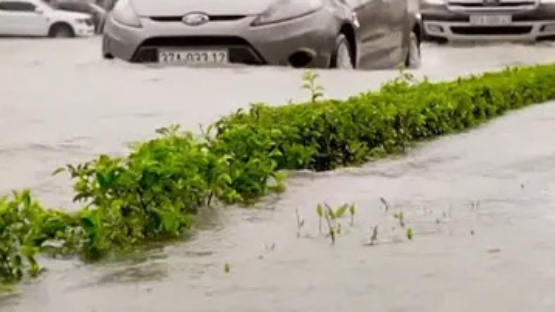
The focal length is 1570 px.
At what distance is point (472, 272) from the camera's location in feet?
11.4

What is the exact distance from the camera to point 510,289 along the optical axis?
3.26 metres

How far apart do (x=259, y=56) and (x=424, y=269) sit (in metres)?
6.11

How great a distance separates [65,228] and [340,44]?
6656mm

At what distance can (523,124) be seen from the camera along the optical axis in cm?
732

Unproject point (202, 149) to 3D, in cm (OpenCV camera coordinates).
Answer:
(-22, -2, 451)

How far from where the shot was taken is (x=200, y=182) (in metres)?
4.04

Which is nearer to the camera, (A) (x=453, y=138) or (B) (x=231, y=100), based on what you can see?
(A) (x=453, y=138)

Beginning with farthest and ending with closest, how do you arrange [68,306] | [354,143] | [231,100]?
[231,100], [354,143], [68,306]

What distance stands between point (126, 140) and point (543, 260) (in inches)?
105

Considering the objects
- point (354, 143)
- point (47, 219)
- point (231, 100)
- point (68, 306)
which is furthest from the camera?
point (231, 100)

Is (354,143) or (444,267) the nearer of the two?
(444,267)

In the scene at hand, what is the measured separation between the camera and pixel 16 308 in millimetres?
2929

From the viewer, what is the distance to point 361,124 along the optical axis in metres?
5.80

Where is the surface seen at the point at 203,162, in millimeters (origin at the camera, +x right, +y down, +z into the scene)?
(-194, 16, 4141)

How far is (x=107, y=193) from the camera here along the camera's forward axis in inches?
148

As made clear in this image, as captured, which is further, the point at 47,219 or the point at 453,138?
the point at 453,138

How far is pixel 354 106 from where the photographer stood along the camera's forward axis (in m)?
5.79

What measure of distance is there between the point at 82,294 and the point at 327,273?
0.59 m

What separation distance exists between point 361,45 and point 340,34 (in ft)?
1.84

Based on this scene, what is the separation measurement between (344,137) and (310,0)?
4248mm

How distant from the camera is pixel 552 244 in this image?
3895 mm

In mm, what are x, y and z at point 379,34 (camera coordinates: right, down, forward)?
(719, -858, 11170)
